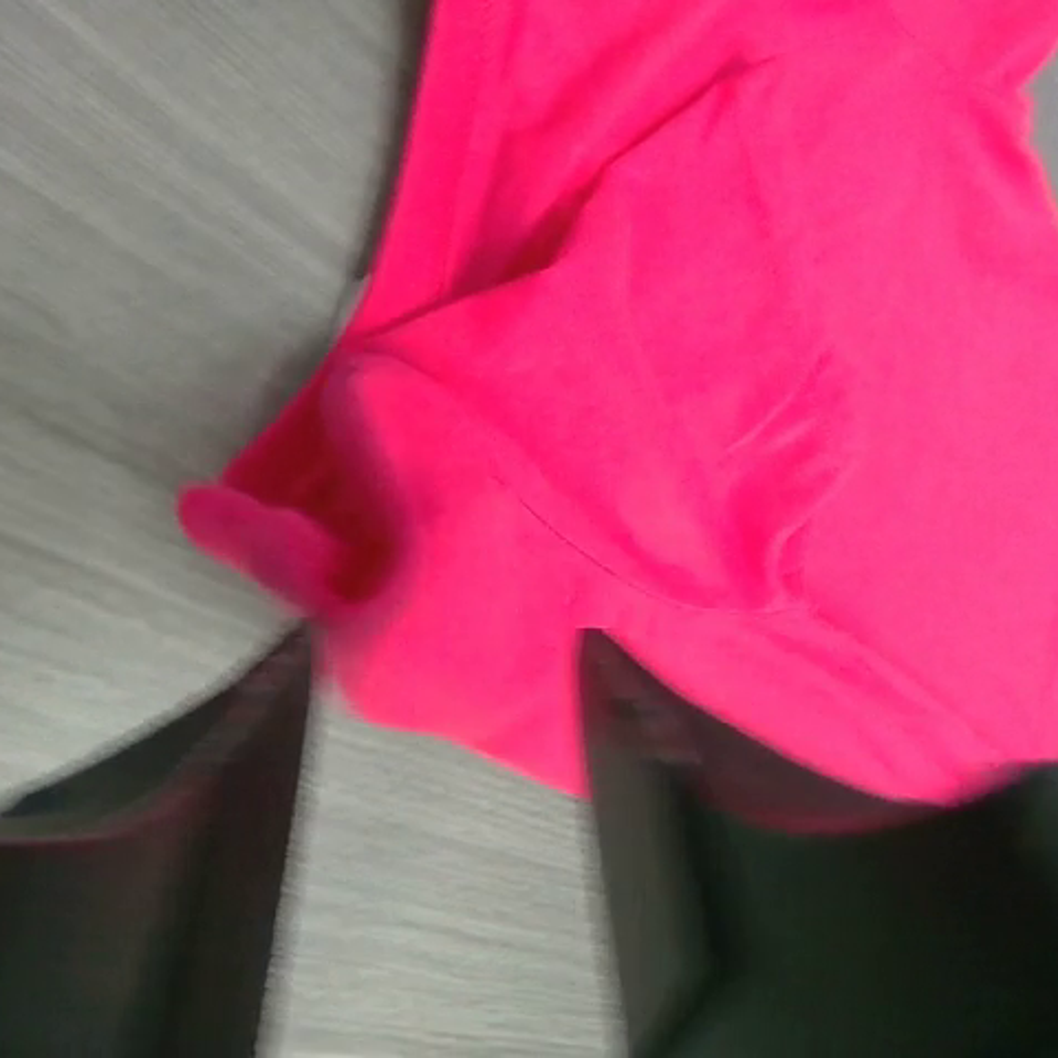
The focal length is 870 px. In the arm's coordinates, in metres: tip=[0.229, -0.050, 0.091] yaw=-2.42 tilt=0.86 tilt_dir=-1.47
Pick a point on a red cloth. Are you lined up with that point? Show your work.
Red cloth: pixel (730, 364)
Spot straight below the gripper: (304, 567)
Offset right in the picture ≈ 0.159 m
Offset up in the picture ≈ 0.044 m
Picture right, in the arm's axes = (cos(yaw), sin(yaw)) = (cos(-2.42), sin(-2.42)) = (-0.751, -0.661)
Picture up, in the arm's axes = (-sin(yaw), cos(yaw)) = (0.661, -0.751)
Move = offset right * picture right + offset up * picture up = 0.159 * (-0.751, -0.661) + 0.044 * (0.661, -0.751) = (-0.090, -0.138) m
Goal = tip + move = (0.229, -0.050) + (-0.090, -0.138) = (0.139, -0.188) m
Length of the move = sqrt((-0.090)^2 + (-0.138)^2) = 0.165 m
Lined up (within 0.02 m)? 0.165 >= 0.02, so no
